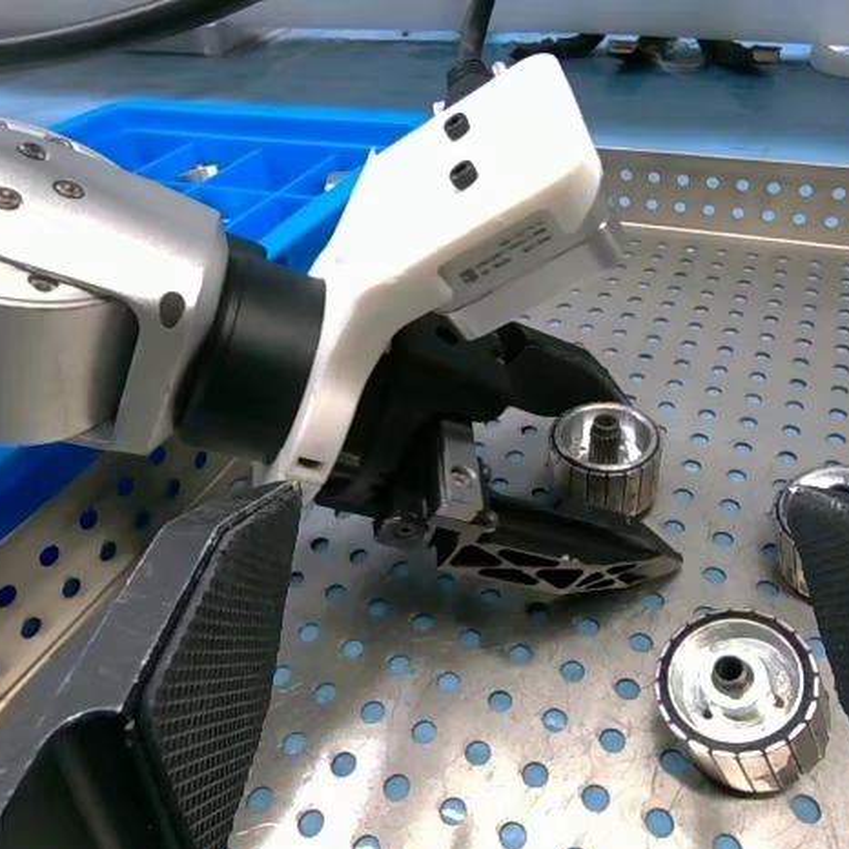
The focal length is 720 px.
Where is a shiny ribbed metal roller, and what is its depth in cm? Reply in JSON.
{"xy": [605, 445], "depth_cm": 22.1}
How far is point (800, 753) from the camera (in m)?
0.155
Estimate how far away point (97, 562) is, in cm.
21.2
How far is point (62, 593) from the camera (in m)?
0.205
